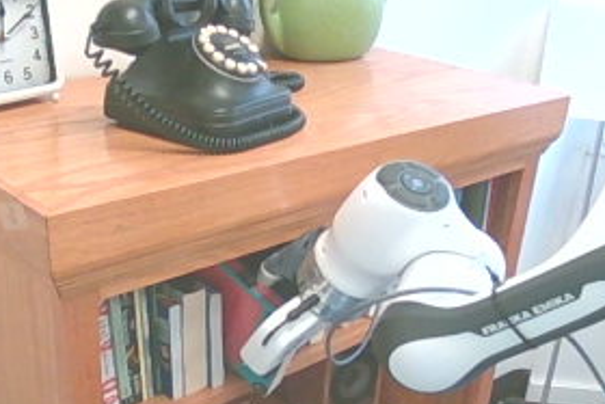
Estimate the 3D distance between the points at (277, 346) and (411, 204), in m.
0.205
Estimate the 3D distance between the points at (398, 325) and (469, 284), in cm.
8.2
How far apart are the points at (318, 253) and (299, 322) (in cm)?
7.3
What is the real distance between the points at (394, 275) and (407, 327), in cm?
10.0
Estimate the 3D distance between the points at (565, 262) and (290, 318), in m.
0.277
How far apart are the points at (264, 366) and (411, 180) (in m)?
0.246
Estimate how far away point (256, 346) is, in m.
0.904
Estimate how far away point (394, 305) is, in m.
0.794
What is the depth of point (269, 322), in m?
0.886
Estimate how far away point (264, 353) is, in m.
0.900
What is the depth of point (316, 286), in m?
0.885
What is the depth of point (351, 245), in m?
0.828
